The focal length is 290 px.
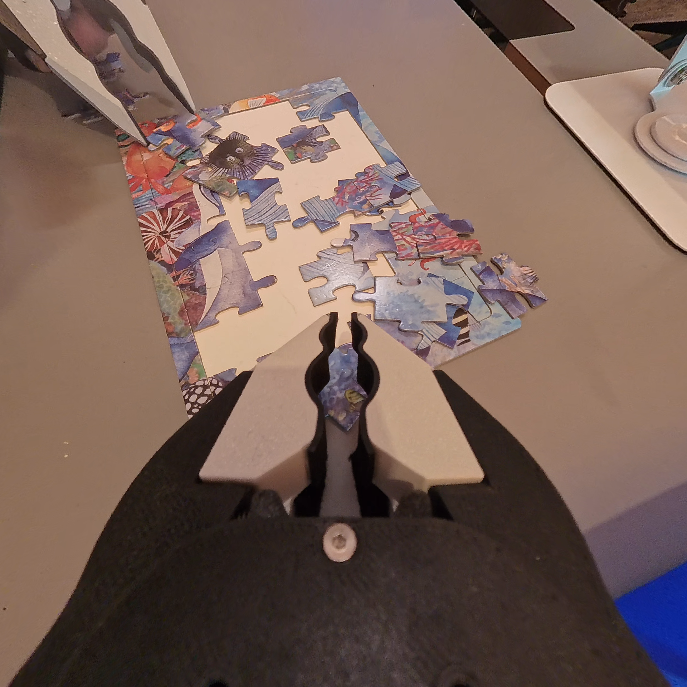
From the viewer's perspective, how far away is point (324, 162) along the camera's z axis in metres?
0.249

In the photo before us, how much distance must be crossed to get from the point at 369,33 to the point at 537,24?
206 millimetres

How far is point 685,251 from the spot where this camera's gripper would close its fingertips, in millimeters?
279

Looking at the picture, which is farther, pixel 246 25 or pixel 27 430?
pixel 246 25

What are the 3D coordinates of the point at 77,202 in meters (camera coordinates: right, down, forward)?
(-0.206, -0.109, 0.223)

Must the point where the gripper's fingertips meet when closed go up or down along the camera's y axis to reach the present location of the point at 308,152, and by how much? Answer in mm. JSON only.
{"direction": "up", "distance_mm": 152}

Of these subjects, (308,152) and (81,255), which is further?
(308,152)

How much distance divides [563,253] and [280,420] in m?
0.250

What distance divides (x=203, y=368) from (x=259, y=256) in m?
0.089

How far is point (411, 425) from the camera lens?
76 mm

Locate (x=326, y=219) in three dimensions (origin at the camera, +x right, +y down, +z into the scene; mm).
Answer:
(-13, -97, 224)

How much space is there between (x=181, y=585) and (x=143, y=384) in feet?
0.525

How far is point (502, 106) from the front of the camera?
285 millimetres

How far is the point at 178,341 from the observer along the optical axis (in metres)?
0.183

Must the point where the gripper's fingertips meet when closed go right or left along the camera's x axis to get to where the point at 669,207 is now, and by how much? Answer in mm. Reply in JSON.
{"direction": "right", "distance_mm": 266}

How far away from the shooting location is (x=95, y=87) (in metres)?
0.212

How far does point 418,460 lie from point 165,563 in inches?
2.03

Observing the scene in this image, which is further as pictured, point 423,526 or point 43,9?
point 43,9

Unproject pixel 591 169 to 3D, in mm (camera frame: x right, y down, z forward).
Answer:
(219, -154, 255)

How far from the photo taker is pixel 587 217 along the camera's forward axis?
234 millimetres

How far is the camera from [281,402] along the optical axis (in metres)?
0.083

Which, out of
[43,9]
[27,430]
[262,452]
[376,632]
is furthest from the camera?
[43,9]

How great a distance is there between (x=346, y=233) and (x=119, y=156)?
0.206m

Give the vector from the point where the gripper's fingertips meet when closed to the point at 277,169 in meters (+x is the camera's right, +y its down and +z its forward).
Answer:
(-0.056, -0.132, 0.092)

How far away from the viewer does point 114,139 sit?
0.250m

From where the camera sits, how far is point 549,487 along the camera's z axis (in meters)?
0.062

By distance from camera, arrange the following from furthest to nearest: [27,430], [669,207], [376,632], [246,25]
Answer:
[246,25] → [669,207] → [27,430] → [376,632]
